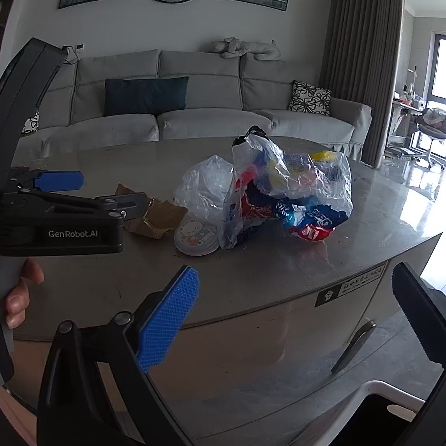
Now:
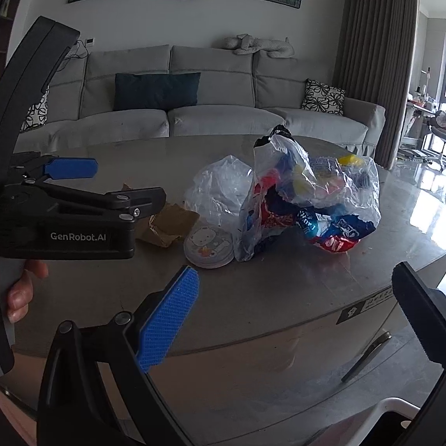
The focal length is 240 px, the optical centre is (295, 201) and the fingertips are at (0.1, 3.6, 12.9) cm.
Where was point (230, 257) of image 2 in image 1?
[215, 245]
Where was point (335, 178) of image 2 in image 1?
[307, 172]
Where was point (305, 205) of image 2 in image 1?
[281, 196]
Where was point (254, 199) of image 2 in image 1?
[235, 193]
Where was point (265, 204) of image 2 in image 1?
[246, 197]
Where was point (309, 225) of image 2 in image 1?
[286, 216]
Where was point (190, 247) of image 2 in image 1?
[180, 238]
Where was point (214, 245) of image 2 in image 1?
[201, 236]
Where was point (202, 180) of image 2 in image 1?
[190, 178]
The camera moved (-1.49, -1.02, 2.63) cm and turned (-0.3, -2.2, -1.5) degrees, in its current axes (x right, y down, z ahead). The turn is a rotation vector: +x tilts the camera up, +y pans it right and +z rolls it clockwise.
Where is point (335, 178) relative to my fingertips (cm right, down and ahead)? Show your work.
In image 1: (307, 172)
Lens distortion: small
With the camera's turn undone = (307, 172) rotated by (0.3, 2.2, 1.5) degrees = (317, 171)
Disparity in x = 317 - 335 = -18 px
Pixels from centre = 317 - 295 = 22 px
Depth = (focal length · move right - pixels from centre · move ahead) / disparity = (240 · (-1.49) - 22 · 2.63) / (-18) = (-357.6 - 57.86) / (-18) = -415.46 / (-18) = 23.1 cm
Right of the camera = (x - centre x) · depth / focal length = (335 - 295) · 23.1 / 240 = 3.9 cm
Down from the camera = (y - centre y) · depth / focal length = (178 - 201) · 23.1 / 240 = -2.2 cm
Offset = (right, down, depth) - fingertips = (3.9, -2.2, 23.1) - (0.1, 3.6, 12.9) = (3.8, -5.8, 10.2) cm
Is that point where the fingertips would close? no
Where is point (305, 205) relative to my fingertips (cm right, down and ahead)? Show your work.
In image 1: (281, 196)
Lens distortion: small
With the camera's turn undone = (281, 196) rotated by (0.3, 2.2, 1.5) degrees = (290, 195)
Disparity in x = 290 - 305 = -15 px
Pixels from centre = 290 - 295 = -5 px
Depth = (focal length · move right - pixels from centre · move ahead) / disparity = (240 · (-1.49) - (-5) · 2.63) / (-15) = (-357.6 - (-13.15)) / (-15) = -344.45 / (-15) = 23.0 cm
Right of the camera = (x - centre x) · depth / focal length = (305 - 295) · 23.0 / 240 = 1.0 cm
Down from the camera = (y - centre y) · depth / focal length = (205 - 201) · 23.0 / 240 = 0.4 cm
Offset = (right, down, depth) - fingertips = (1.0, 0.4, 23.0) - (0.1, 3.6, 12.9) = (0.9, -3.2, 10.1) cm
Is that point where the fingertips would close? no
